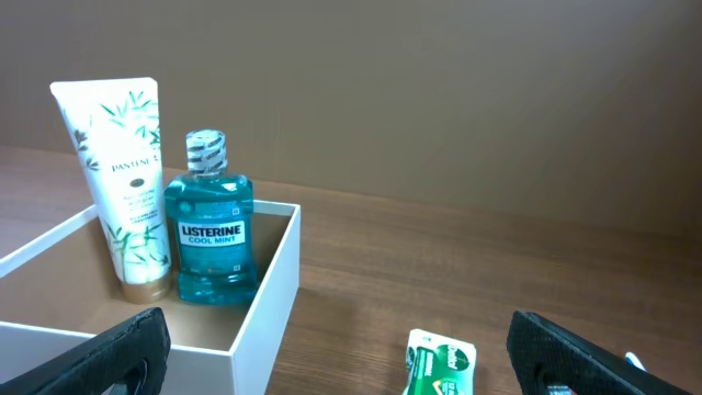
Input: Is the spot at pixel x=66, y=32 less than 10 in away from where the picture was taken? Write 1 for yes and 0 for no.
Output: 0
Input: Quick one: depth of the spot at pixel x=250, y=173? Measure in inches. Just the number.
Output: 26.1
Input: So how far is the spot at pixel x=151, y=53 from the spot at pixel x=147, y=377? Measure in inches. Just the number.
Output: 25.6
